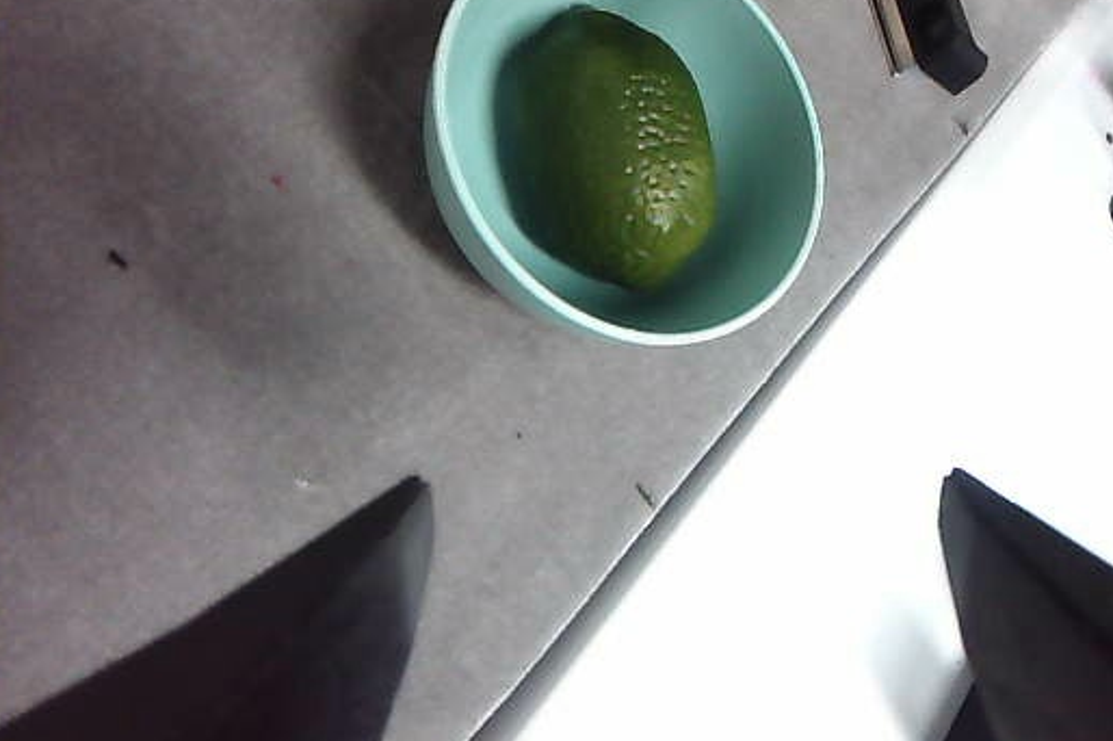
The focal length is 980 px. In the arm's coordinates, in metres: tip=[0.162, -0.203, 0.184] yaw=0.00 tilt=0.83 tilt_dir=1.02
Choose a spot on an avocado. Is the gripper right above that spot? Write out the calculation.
Avocado: at (611, 146)
Going straight down, the gripper lands at: (386, 551)
Gap right in the image ≈ 0.038 m
Gap up in the image ≈ 0.103 m
Image right, in the arm's axes = (cos(yaw), sin(yaw)) = (cos(0.00), sin(0.00)) = (1.000, 0.000)
Image up, in the arm's axes = (-sin(yaw), cos(yaw)) = (0.000, 1.000)
Move = gap right × image right + gap up × image up = 0.038 × (1.000, 0.000) + 0.103 × (0.000, 1.000) = (0.038, 0.103) m
Target = tip + move = (0.162, -0.203) + (0.038, 0.103) = (0.200, -0.100) m
Length of the move = √(0.038² + 0.103²) = 0.110 m
Lined up (within 0.02 m)? 0.110 ≥ 0.02, so no
